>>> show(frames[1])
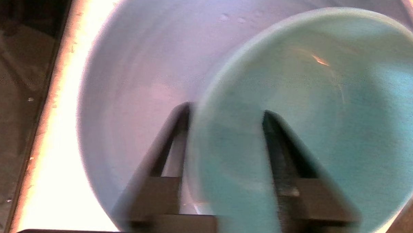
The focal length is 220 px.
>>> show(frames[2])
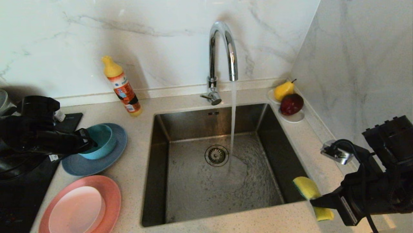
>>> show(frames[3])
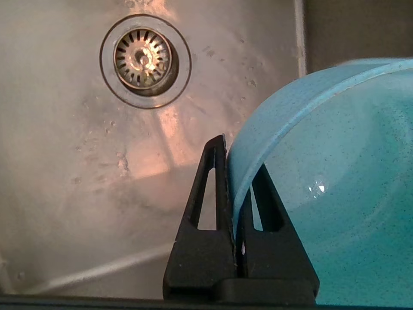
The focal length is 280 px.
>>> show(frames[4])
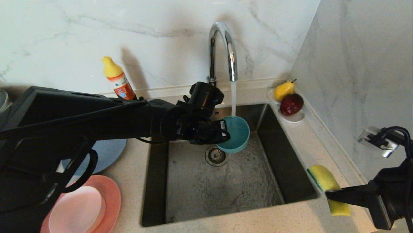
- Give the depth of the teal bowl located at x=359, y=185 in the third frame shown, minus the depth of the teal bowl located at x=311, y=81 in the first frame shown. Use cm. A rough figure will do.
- 3 cm
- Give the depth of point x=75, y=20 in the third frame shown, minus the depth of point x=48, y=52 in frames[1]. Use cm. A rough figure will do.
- 20 cm
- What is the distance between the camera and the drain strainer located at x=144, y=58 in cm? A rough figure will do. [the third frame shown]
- Around 33 cm
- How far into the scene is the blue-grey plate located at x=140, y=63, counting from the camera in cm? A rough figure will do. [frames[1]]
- Around 13 cm
